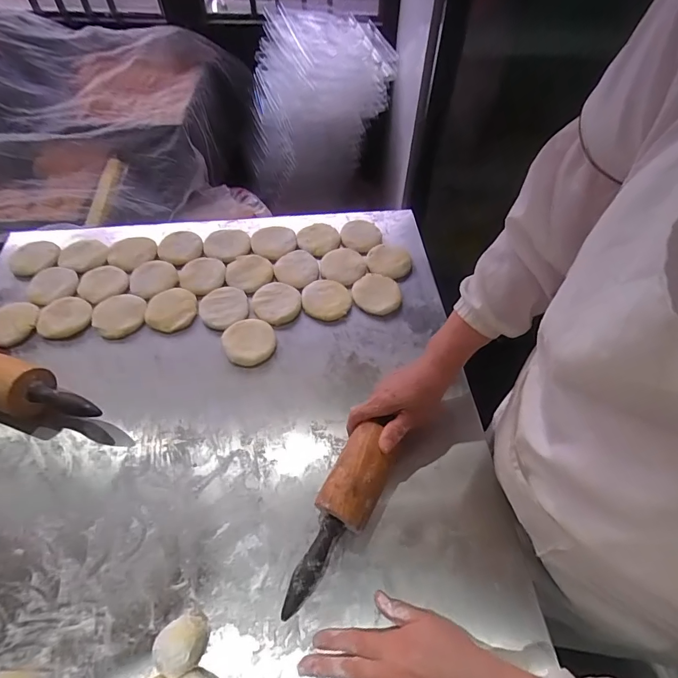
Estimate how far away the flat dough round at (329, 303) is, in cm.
70.0
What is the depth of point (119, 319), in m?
0.669
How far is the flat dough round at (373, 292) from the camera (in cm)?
71.0
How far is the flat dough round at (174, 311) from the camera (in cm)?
68.3
